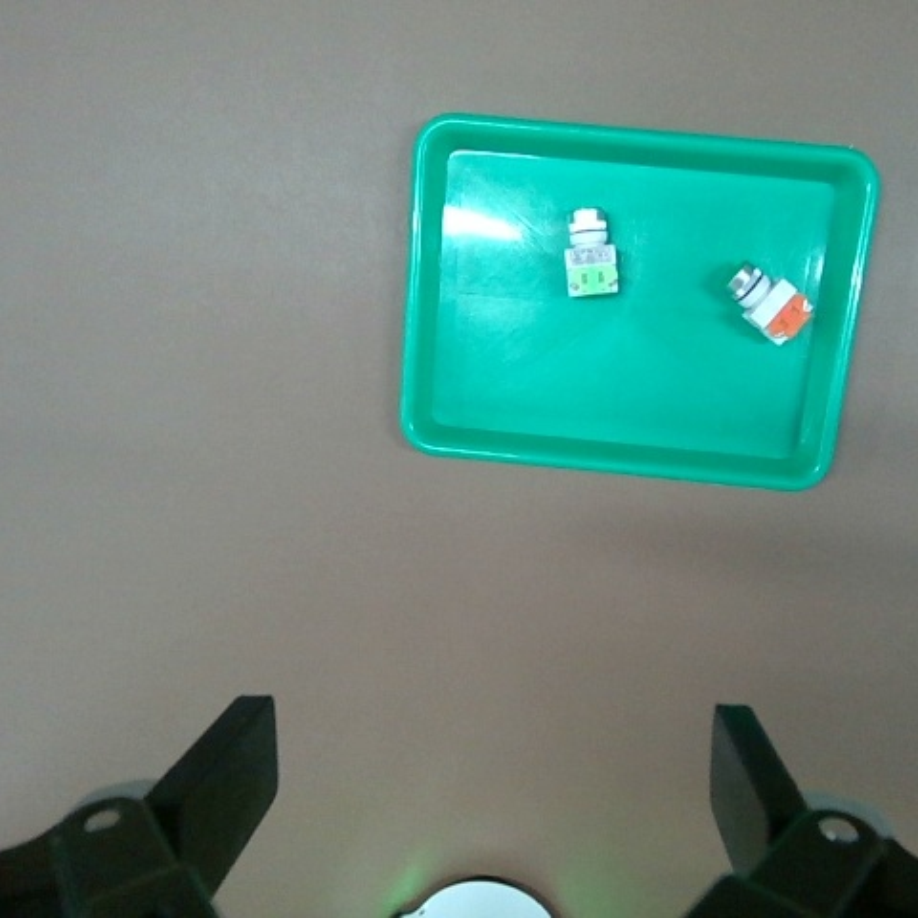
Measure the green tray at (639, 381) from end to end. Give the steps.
Actual span ≈ 33.5 cm
Edges: (409, 283), (853, 321)
Span in pixels = √((853 − 409)² + (321 − 283)²) = 446 px
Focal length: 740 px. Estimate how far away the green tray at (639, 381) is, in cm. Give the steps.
Distance = focal length × actual span ÷ span in pixels = 740 × 33.5 ÷ 446 = 55.6 cm
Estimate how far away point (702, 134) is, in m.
0.55
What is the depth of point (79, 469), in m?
0.63
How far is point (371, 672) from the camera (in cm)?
66.2
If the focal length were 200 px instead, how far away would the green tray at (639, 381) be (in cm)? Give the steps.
Distance = focal length × actual span ÷ span in pixels = 200 × 33.5 ÷ 446 = 15.0 cm
